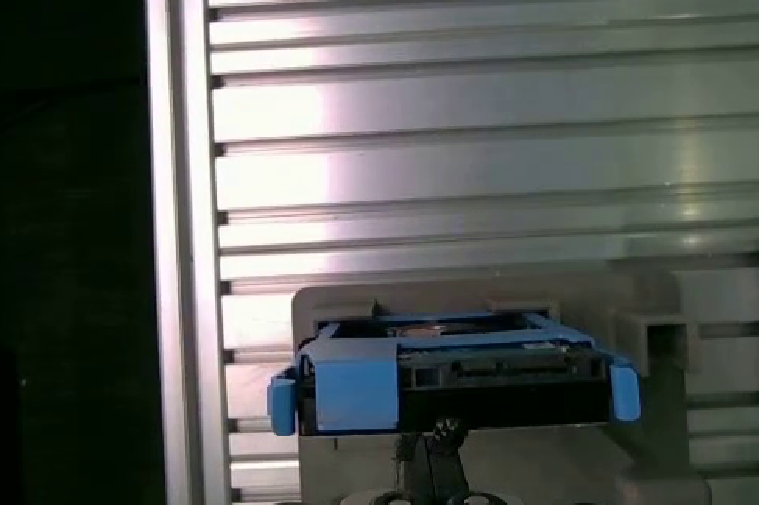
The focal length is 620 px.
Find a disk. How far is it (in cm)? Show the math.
Pixel: (452, 376)
Edge pixels: (273, 379), (633, 366)
Size in pixels = √((633 − 273)² + (379 − 366)²) = 360 px
True size ≈ 11.1 cm
Depth = focal length × true size ÷ size in pixels = 620 × 11.1 ÷ 360 = 19.1 cm
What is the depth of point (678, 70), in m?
0.353
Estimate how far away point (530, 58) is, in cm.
35.4
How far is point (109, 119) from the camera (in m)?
1.170
